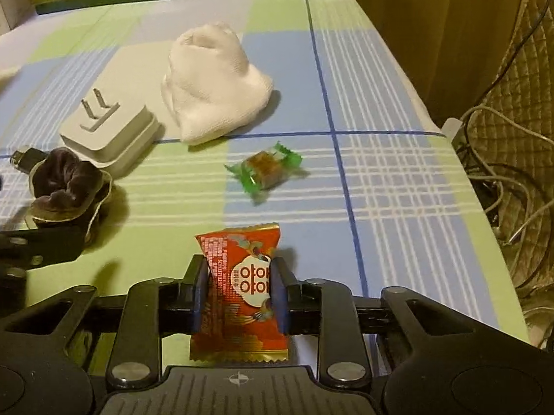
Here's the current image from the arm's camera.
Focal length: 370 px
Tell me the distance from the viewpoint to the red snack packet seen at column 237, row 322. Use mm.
It's roughly 133 mm from the lens.
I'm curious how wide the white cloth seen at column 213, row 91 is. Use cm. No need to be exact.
I'd estimate 7 cm.
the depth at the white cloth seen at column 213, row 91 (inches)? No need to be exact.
10 in or so.
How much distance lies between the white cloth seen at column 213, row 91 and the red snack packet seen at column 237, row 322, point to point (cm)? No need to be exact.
Close to 18 cm.
